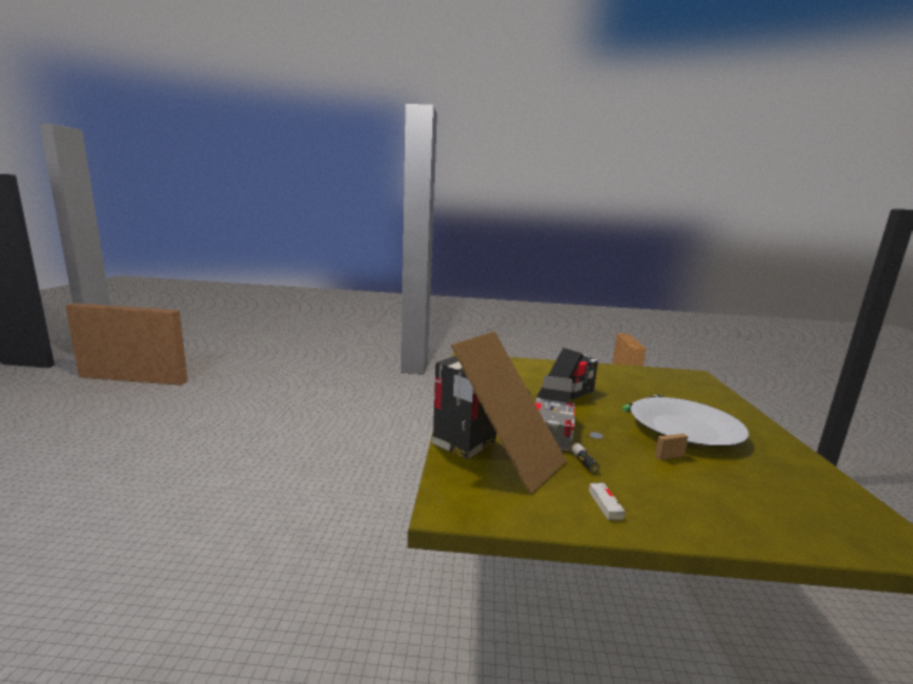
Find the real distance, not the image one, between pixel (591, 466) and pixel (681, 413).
342 mm
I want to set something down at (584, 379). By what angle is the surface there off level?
90°
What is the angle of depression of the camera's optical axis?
16°
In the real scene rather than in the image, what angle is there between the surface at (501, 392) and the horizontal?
50°
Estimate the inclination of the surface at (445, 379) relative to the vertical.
0°
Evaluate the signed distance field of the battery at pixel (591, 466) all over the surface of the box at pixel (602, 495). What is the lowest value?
44 mm
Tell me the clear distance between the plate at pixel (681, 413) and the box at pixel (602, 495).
211 mm
